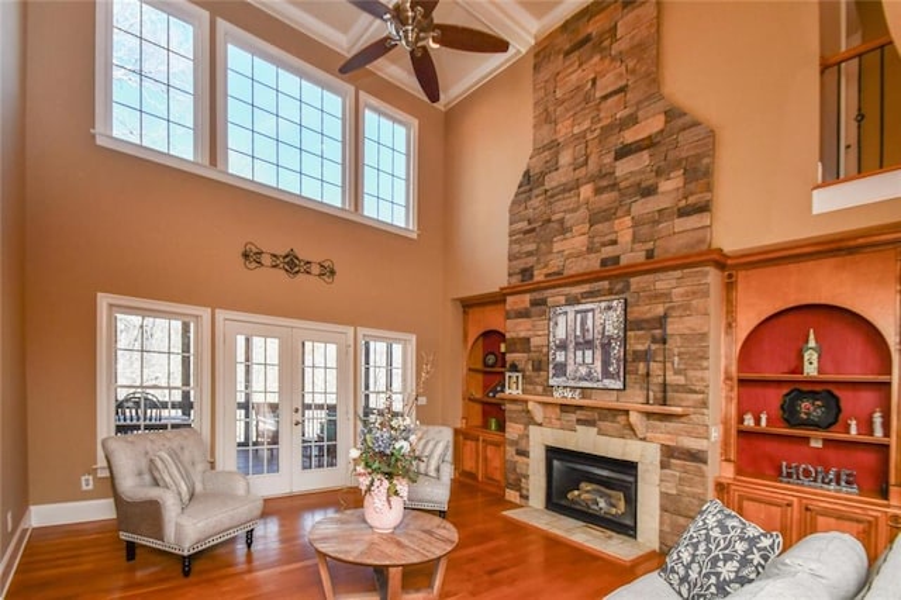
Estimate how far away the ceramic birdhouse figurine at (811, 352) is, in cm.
386.9
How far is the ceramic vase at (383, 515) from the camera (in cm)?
310.5
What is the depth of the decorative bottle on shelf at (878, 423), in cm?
356.1
